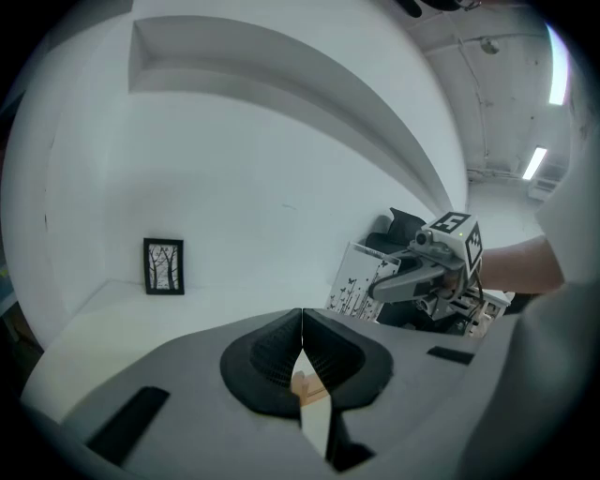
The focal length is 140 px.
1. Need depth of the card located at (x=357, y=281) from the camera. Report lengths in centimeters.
Approximately 16.1 centimetres
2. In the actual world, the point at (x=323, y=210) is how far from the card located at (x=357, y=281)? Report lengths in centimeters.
Approximately 38.5 centimetres
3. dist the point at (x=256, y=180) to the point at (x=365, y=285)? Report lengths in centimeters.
Approximately 38.0 centimetres
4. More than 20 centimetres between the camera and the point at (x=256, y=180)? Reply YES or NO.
YES
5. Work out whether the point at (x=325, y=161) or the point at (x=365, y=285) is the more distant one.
The point at (x=325, y=161)
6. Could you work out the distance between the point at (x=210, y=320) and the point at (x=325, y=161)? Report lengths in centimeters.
Approximately 68.3 centimetres
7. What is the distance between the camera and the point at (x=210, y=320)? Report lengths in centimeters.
Approximately 39.2 centimetres
